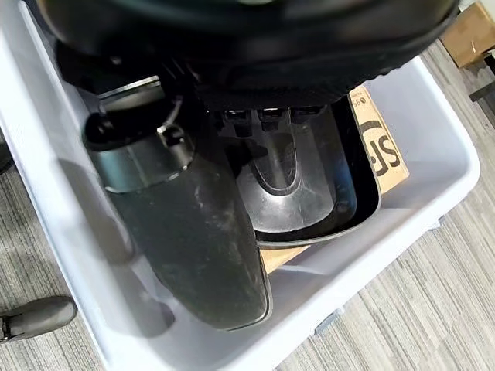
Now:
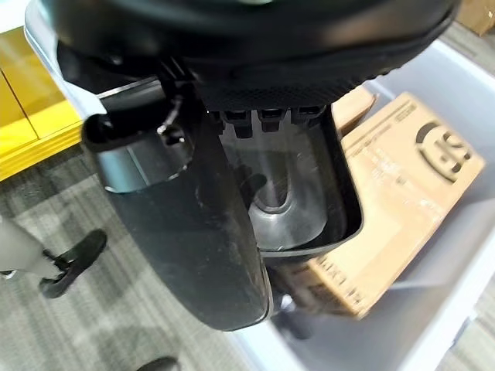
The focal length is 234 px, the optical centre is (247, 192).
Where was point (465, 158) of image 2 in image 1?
[391, 165]
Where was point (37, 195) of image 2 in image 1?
out of view
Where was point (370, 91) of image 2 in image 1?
hidden
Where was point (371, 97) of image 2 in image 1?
hidden
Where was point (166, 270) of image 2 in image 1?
on the gripper
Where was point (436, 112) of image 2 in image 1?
[384, 114]
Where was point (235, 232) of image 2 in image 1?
on the gripper
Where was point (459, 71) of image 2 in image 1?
[417, 76]
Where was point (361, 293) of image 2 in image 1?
hidden
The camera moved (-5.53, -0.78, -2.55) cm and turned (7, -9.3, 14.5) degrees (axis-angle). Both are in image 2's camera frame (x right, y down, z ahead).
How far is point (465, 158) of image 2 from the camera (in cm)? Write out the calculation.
Match in image 1: (391, 165)
Lens distortion: small
With the camera's turn undone = (391, 165) rotated by (-7, 9.3, -14.5) degrees = (437, 148)
Parallax in x = 437 - 465 = -28 px
Pixels from centre = 437 - 247 = 190 px
Depth = (focal length · move right - pixels from centre · move ahead) / parallax = (234 · (-5.53) - 190 · (-2.55)) / (-28) = (-1294.02 - (-484.5)) / (-28) = -809.52 / (-28) = 28.9 cm
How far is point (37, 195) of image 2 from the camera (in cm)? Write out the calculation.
Match in image 1: out of view, so can't triangulate
Depth ≈ 69.0 cm
